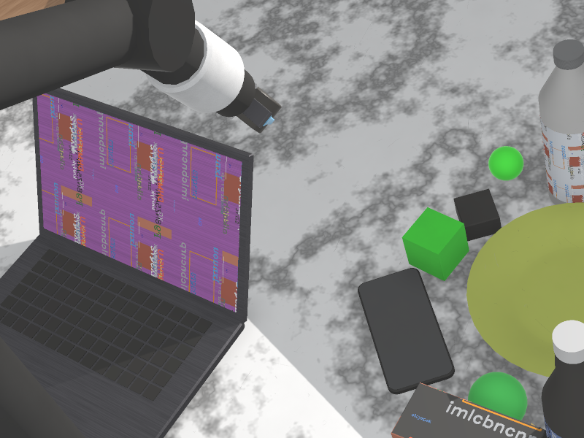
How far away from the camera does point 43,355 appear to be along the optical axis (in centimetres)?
128.0

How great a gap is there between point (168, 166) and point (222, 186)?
0.077 meters

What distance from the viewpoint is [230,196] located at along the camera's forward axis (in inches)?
46.74

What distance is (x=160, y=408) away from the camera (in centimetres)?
119.4

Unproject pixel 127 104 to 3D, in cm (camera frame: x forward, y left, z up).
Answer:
(154.5, 22.7, 15.8)

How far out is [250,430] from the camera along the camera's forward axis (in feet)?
3.819

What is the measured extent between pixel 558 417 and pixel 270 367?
0.370 m

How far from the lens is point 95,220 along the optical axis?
133.3cm

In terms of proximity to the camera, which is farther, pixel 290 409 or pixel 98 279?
pixel 98 279

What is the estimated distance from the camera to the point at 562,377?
903 millimetres

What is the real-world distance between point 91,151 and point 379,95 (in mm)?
379

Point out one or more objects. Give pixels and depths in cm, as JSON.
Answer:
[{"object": "laptop", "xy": [128, 265], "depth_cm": 132.5}, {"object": "phone", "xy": [405, 331], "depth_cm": 118.6}]

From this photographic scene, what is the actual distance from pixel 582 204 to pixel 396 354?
26.4cm

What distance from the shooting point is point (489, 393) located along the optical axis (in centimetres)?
106.1

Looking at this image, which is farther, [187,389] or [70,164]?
[70,164]

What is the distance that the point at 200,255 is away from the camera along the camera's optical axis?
4.084ft

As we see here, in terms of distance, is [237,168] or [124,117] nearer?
[237,168]

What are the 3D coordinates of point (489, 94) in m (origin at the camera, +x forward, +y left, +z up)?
(1.390, -0.245, 0.154)
